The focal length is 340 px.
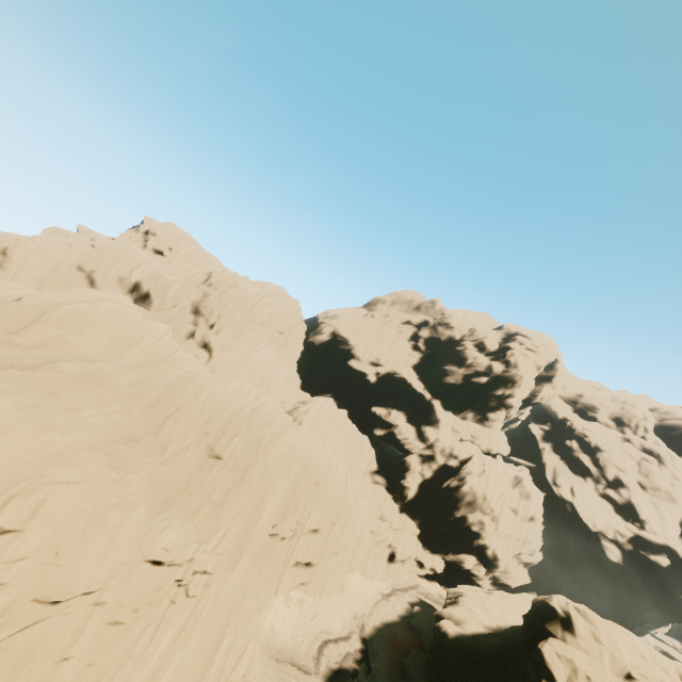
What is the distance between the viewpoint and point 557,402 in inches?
2714

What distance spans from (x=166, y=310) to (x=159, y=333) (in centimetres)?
1386

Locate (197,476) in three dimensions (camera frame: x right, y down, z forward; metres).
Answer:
(-9.34, 8.85, 22.22)

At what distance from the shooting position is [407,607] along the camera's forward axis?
3384 centimetres

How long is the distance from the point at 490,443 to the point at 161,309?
45498 millimetres

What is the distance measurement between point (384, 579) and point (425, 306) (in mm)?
45471

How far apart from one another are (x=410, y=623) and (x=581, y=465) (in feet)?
138

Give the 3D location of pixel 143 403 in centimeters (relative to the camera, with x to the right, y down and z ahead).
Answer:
(-1181, 372, 2038)

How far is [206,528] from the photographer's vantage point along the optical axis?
20.3 metres

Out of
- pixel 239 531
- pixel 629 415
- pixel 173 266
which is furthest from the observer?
pixel 629 415

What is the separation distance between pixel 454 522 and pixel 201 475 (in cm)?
3472

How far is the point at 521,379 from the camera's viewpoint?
48969mm

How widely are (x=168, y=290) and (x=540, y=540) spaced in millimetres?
58439

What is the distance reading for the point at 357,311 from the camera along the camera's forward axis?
65125 mm

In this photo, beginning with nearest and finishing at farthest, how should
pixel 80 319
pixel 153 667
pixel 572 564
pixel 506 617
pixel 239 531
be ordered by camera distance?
1. pixel 153 667
2. pixel 80 319
3. pixel 239 531
4. pixel 506 617
5. pixel 572 564

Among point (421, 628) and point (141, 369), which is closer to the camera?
point (141, 369)

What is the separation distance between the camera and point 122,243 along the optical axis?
37375mm

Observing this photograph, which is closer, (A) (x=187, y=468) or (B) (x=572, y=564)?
(A) (x=187, y=468)

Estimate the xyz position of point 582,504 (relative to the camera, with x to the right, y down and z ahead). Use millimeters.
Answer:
(35103, 23790, 49594)

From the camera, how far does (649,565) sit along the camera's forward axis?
43.4 metres

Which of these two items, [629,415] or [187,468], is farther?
[629,415]

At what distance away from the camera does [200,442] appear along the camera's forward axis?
24.1 meters

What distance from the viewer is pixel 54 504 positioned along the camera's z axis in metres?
11.9
